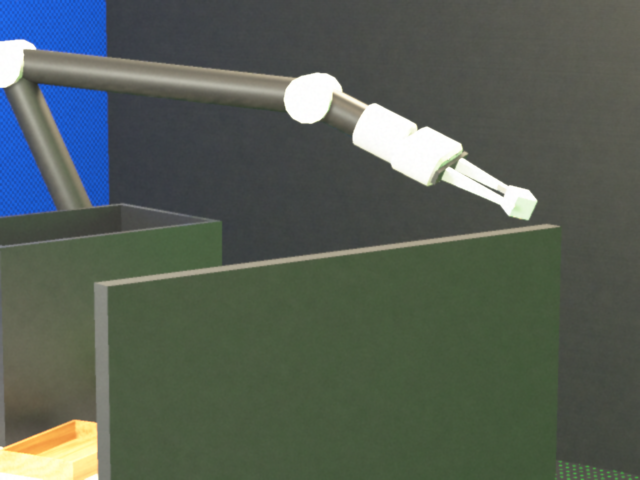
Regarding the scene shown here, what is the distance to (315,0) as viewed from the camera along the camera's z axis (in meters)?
5.52

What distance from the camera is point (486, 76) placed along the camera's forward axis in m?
5.19

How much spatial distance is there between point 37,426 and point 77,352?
92 mm

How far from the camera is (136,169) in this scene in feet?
19.85

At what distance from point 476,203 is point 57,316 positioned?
3410 mm

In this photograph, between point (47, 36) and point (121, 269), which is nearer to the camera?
point (121, 269)

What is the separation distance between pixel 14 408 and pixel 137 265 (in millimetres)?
216

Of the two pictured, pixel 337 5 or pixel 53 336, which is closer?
pixel 53 336

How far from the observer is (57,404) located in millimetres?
1954

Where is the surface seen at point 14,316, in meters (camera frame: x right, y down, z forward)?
(-0.328, 0.082, 1.903)

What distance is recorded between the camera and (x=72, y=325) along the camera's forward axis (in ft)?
6.41

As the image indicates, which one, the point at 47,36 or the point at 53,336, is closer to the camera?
the point at 53,336

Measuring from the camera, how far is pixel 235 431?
1.52 metres

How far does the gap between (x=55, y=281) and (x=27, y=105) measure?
40.5 cm

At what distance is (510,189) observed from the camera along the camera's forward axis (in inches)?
83.60

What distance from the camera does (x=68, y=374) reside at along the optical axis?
1.96 m

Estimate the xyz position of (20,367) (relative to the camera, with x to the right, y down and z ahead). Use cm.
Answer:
(-32.4, 13.8, 191.6)
